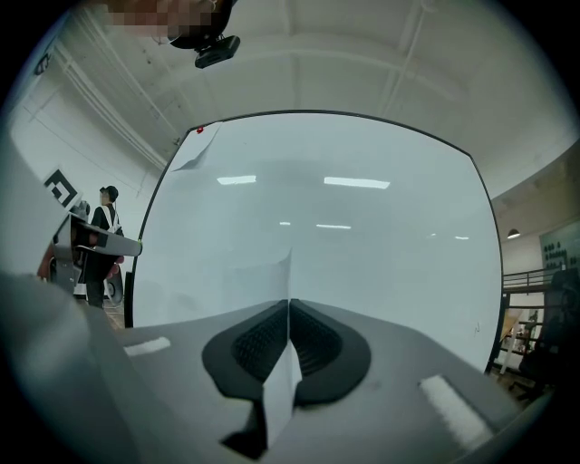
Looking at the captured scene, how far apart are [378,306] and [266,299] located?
0.630 feet

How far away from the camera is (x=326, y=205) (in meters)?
0.25

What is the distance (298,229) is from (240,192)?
15.1 centimetres

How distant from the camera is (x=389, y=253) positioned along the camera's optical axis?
0.22 m

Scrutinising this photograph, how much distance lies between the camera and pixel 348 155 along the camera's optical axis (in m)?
0.28

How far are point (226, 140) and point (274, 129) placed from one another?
148 mm

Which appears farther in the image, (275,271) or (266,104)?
(266,104)

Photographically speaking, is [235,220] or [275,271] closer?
[275,271]

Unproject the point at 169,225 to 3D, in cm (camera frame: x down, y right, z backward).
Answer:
(-1.5, -31.1, -28.2)

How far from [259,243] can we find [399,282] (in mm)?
266

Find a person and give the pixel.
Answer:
(106, 226)

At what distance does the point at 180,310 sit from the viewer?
0.22 meters

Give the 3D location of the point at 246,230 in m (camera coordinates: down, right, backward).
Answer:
(-0.001, -0.084, -0.254)

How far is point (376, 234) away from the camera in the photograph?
22.9 cm

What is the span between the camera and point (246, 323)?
0.07m

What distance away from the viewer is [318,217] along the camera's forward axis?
248 mm

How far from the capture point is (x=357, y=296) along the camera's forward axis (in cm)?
20.3

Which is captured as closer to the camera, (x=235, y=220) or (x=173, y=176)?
(x=235, y=220)
